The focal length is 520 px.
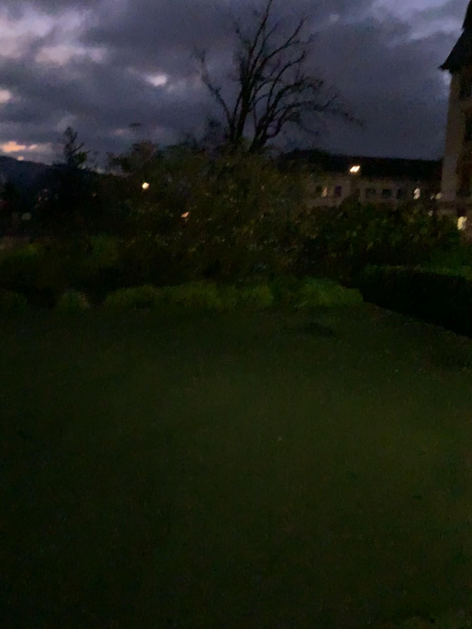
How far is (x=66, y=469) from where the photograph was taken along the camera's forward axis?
301 cm

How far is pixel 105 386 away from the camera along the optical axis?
14.2ft

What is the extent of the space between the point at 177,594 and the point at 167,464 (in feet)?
3.42

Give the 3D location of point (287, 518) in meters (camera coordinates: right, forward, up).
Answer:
(0.26, 2.59, -1.04)

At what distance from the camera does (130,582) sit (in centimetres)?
214

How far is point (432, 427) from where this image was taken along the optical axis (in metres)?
3.77

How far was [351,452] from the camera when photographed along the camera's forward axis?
11.0ft

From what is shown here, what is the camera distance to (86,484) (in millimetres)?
2859

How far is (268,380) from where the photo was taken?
15.4 feet

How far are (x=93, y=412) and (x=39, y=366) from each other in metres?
1.18

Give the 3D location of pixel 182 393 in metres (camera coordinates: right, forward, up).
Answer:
(-0.43, 4.26, -0.70)

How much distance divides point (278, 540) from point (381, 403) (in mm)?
2114

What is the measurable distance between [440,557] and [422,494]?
0.53 meters

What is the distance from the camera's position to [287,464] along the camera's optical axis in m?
3.16

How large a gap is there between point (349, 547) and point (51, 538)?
1.36 meters

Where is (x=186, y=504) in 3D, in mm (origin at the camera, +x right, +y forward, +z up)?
(-248, 2695, -1009)

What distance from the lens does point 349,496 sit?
9.20ft
